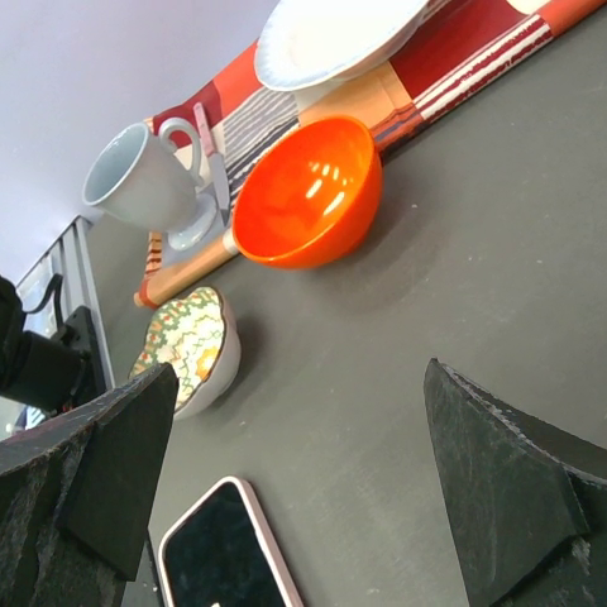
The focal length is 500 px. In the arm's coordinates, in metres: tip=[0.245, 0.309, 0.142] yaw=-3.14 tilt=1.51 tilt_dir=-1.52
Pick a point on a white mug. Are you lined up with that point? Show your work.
White mug: pixel (138, 182)
Spot straight below the gripper: (455, 479)
Error right in the image ≈ -0.192 m
Error up in the image ≈ 0.247 m
Image right, in the arm's axes = (cos(yaw), sin(yaw)) = (cos(-3.14), sin(-3.14)) = (-1.000, -0.002)
Image up, in the arm's axes = (-sin(yaw), cos(yaw)) = (0.002, -1.000)
Move = error right × image right + error up × image up = -0.192 × (-1.000, -0.002) + 0.247 × (0.002, -1.000) = (0.192, -0.247) m
New position = tip + move = (0.245, 0.309) + (0.192, -0.247) = (0.437, 0.062) m
Distance to move = √(0.192² + (-0.247)²) = 0.313 m
Lined up (within 0.02 m)? 0.313 ≥ 0.02, so no
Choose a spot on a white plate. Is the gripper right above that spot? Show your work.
White plate: pixel (315, 43)
Spot straight below the gripper: (455, 479)
Error right in the image ≈ -0.052 m
Error up in the image ≈ 0.405 m
Image right, in the arm's axes = (cos(yaw), sin(yaw)) = (cos(-3.14), sin(-3.14)) = (-1.000, -0.002)
Image up, in the arm's axes = (-sin(yaw), cos(yaw)) = (0.002, -1.000)
Move = error right × image right + error up × image up = -0.052 × (-1.000, -0.002) + 0.405 × (0.002, -1.000) = (0.053, -0.405) m
New position = tip + move = (0.245, 0.309) + (0.053, -0.405) = (0.298, -0.096) m
Distance to move = √(0.053² + (-0.405)²) = 0.408 m
Lined up (within 0.02 m)? 0.408 ≥ 0.02, so no
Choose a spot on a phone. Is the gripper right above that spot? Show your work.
Phone: pixel (219, 559)
Spot straight below the gripper: (455, 479)
Error right in the image ≈ -0.141 m
Error up in the image ≈ -0.024 m
Image right, in the arm's axes = (cos(yaw), sin(yaw)) = (cos(-3.14), sin(-3.14)) = (-1.000, -0.002)
Image up, in the arm's axes = (-sin(yaw), cos(yaw)) = (0.002, -1.000)
Move = error right × image right + error up × image up = -0.141 × (-1.000, -0.002) + (-0.024) × (0.002, -1.000) = (0.141, 0.024) m
New position = tip + move = (0.245, 0.309) + (0.141, 0.024) = (0.386, 0.333) m
Distance to move = √(0.141² + 0.024²) = 0.143 m
Lined up (within 0.02 m)? 0.143 ≥ 0.02, so no
